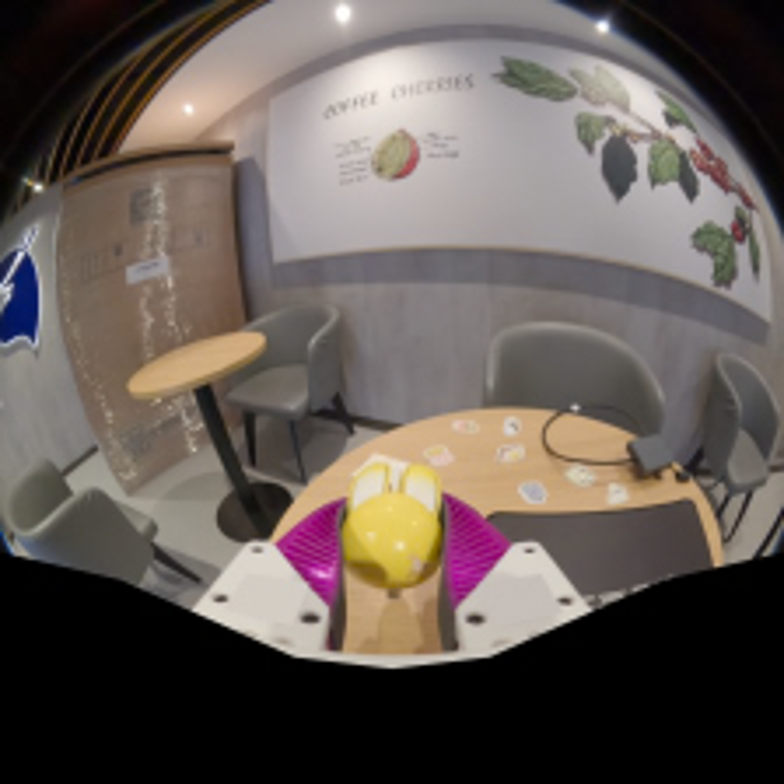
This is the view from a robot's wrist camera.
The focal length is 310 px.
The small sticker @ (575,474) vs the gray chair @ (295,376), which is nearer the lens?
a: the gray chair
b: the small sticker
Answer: b
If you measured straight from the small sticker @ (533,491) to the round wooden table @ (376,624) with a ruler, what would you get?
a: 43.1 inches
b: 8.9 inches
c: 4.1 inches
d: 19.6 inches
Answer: b
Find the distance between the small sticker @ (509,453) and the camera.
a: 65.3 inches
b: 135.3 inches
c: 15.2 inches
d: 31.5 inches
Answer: c
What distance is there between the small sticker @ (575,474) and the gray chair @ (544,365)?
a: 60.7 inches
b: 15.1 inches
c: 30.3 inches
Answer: c
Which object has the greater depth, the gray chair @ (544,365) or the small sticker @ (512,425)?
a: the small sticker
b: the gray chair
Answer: b
